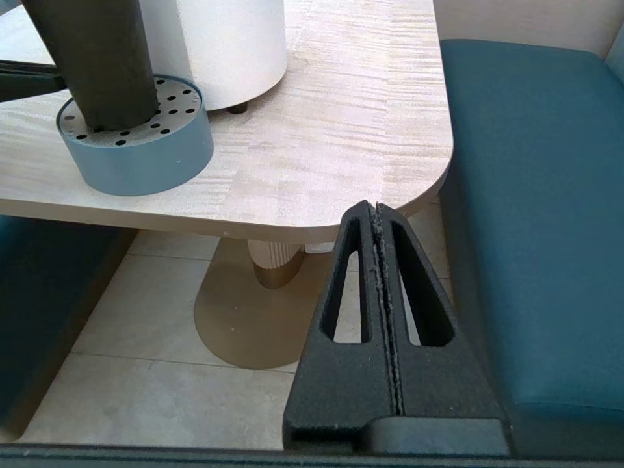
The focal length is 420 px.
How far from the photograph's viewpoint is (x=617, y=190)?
0.800 metres

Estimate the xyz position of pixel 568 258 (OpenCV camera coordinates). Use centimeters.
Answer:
(43.9, 4.2, 68.8)

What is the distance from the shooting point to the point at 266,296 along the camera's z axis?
1141 mm

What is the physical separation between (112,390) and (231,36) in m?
0.900

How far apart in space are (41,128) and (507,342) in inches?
25.76

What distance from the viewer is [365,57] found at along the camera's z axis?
0.556m

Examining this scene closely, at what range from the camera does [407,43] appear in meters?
0.584

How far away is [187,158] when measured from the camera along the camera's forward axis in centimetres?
37.3

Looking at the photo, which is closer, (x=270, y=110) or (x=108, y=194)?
(x=108, y=194)

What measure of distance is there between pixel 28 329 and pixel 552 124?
4.112ft

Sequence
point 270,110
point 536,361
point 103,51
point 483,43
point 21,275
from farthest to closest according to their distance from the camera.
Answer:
point 483,43, point 21,275, point 536,361, point 270,110, point 103,51

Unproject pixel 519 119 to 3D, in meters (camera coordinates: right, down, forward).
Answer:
(0.504, -0.278, 0.986)

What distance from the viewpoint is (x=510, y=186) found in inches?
32.44

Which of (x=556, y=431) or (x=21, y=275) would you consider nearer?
(x=556, y=431)

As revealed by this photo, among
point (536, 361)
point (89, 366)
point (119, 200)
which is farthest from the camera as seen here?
point (89, 366)

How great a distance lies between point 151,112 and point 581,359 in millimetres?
619

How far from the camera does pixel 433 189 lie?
372 millimetres

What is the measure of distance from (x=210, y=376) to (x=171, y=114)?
0.783 metres

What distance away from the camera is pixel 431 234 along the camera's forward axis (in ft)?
4.096

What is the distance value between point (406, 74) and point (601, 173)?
1.915ft

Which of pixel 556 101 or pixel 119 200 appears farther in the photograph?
pixel 556 101

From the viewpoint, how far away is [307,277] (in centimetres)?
116.9

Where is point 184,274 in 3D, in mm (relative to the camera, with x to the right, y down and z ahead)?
(-361, 116, 1213)
